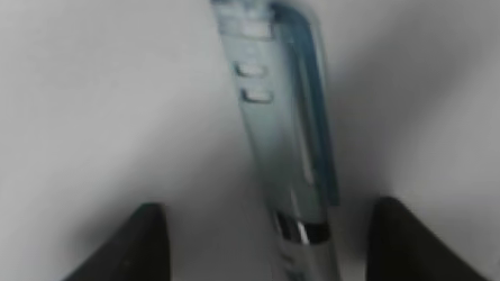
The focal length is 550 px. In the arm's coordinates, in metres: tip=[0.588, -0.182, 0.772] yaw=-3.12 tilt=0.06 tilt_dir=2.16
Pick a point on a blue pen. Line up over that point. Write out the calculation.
Blue pen: at (280, 139)
Going straight down, the gripper lands at: (270, 245)
Gap right in the picture ≈ 0.002 m
Gap up in the picture ≈ 0.031 m
Picture right, in the arm's axes = (cos(yaw), sin(yaw)) = (cos(-3.12), sin(-3.12)) = (-1.000, -0.022)
Picture up, in the arm's axes = (-sin(yaw), cos(yaw)) = (0.022, -1.000)
Move = gap right × picture right + gap up × picture up = 0.002 × (-1.000, -0.022) + 0.031 × (0.022, -1.000) = (-0.001, -0.031) m
Target = tip + move = (0.588, -0.182) + (-0.001, -0.031) = (0.587, -0.213) m
Distance to move = √((-0.001)² + (-0.031)²) = 0.031 m
Lined up before moving (within 0.02 m)? 0.031 ≥ 0.02, so no
